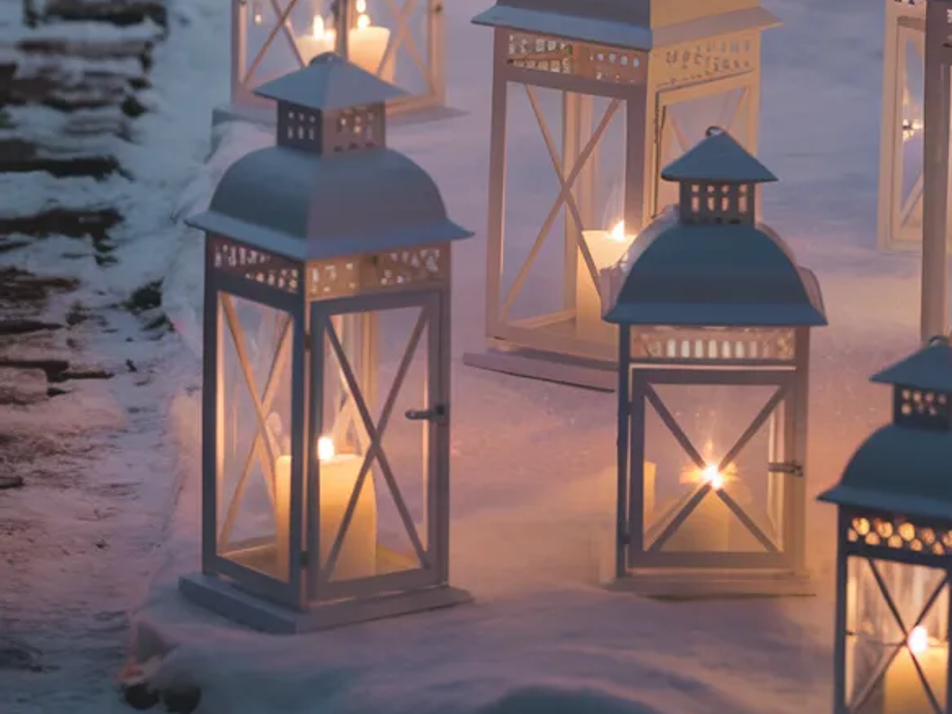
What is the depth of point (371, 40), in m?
11.008
